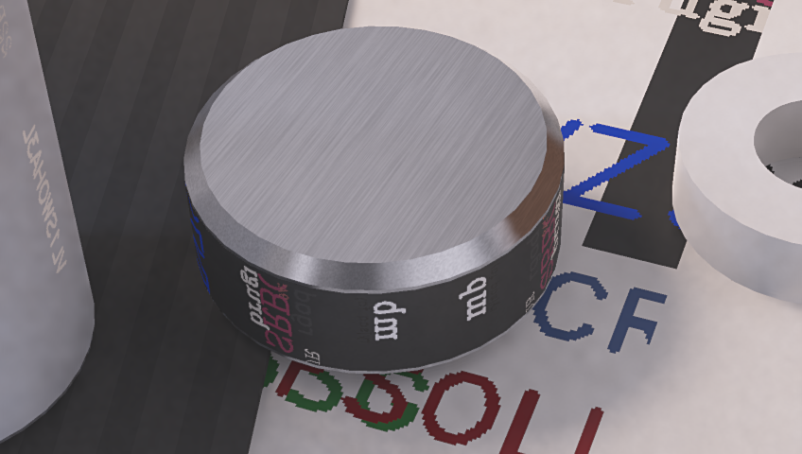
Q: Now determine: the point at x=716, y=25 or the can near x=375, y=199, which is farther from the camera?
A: The point at x=716, y=25 is the farther one.
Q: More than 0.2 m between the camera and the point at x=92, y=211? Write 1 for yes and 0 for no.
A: 1
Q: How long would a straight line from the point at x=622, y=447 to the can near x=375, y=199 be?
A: Best guess: 0.075 m.
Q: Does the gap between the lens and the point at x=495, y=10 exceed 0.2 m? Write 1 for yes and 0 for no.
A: 1
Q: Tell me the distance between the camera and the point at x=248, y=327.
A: Somewhere near 0.399 m.
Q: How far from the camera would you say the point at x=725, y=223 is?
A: I'd say 0.410 m.
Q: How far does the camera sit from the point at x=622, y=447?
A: Its depth is about 0.386 m.
